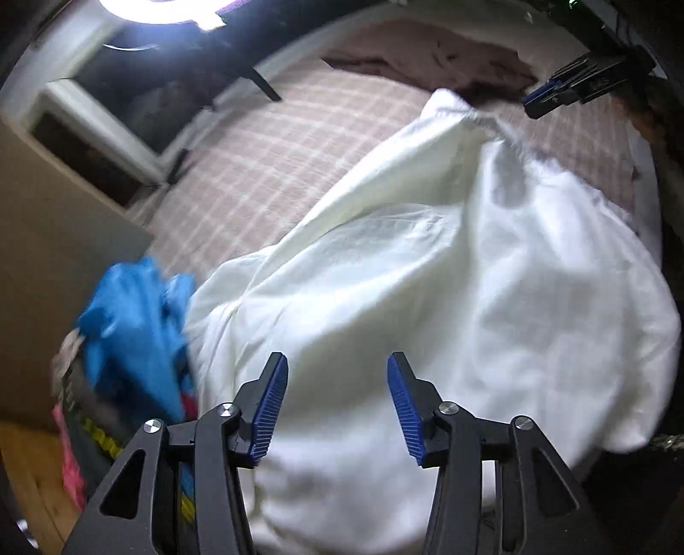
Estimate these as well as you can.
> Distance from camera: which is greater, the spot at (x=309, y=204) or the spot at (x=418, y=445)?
The spot at (x=309, y=204).
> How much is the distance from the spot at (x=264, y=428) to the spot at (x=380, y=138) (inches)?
~13.3 inches.
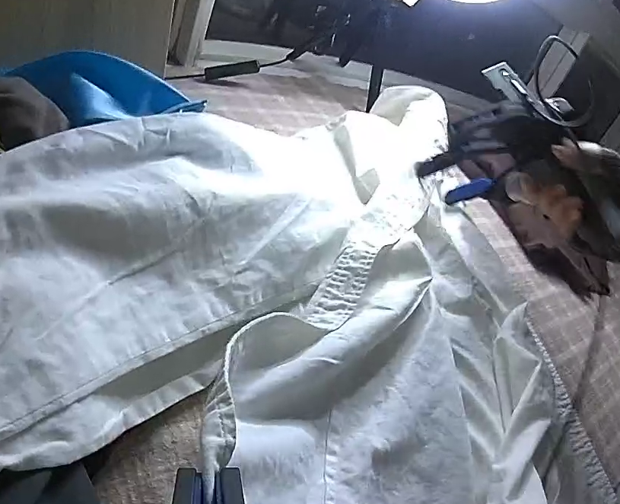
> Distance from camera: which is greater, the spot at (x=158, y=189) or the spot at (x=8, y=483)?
The spot at (x=158, y=189).
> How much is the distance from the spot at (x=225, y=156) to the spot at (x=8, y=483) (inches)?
~9.2 inches.
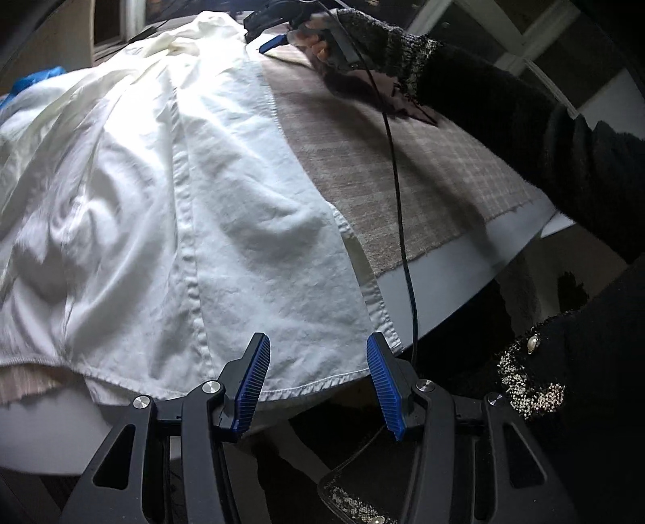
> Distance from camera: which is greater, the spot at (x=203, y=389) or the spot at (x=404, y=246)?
The spot at (x=404, y=246).
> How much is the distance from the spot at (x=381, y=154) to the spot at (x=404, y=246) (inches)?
~5.4 inches.
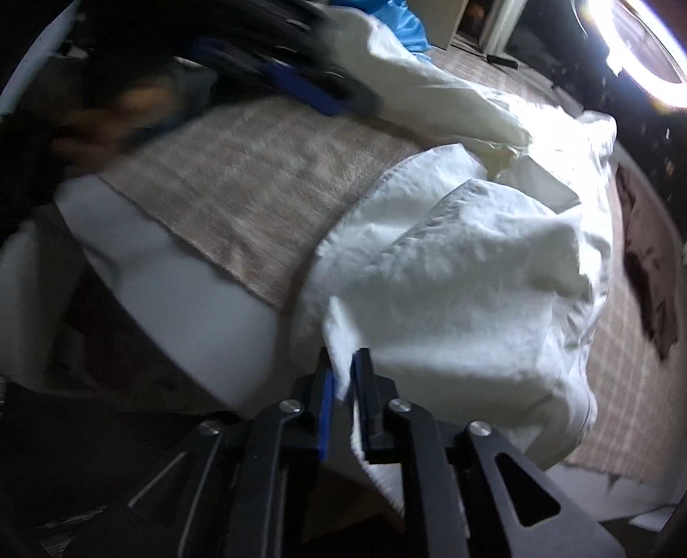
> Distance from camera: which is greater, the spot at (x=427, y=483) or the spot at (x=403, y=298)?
The spot at (x=403, y=298).
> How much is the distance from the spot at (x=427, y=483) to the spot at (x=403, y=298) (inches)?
~3.4 inches.
